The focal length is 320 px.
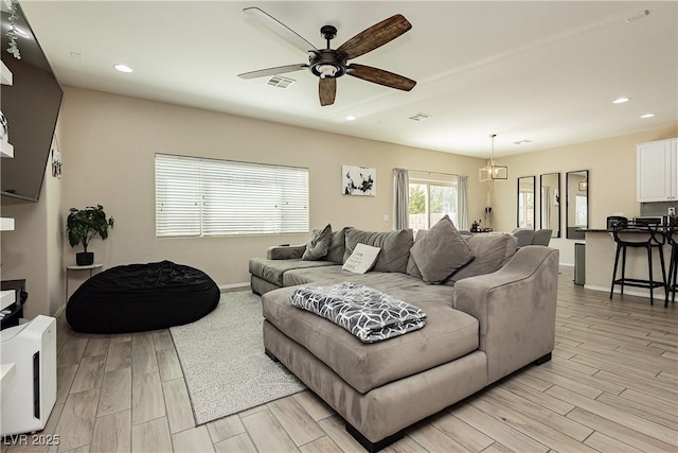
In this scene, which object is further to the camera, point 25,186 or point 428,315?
point 25,186

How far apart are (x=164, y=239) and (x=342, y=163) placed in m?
3.43

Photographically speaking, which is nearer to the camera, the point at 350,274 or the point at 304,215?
the point at 350,274

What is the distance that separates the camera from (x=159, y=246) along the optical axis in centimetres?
461

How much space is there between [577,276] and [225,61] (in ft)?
19.8

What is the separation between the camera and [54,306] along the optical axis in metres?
3.53

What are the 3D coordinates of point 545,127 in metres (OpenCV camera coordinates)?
(3.77, -1.80, 5.92)

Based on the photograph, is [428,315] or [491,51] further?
[491,51]

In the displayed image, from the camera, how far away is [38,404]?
162 cm

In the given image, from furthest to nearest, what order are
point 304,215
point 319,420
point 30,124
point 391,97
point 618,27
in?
point 304,215 > point 391,97 > point 618,27 > point 30,124 > point 319,420

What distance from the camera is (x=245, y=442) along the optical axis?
1.55 metres

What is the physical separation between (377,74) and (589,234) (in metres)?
4.48

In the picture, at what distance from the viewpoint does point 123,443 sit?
1.55m

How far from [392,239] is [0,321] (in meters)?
2.98

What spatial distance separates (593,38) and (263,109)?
4.00 metres

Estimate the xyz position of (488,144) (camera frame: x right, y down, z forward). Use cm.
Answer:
(337, -183, 727)

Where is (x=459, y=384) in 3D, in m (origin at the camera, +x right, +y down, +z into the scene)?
(0.65, 0.85, 1.75)

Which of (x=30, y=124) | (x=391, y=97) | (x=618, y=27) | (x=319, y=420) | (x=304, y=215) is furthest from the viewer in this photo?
(x=304, y=215)

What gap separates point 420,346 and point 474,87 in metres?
3.67

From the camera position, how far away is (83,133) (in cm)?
411

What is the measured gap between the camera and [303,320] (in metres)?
1.94

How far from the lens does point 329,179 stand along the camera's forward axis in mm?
6238

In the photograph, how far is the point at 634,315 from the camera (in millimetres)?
3584
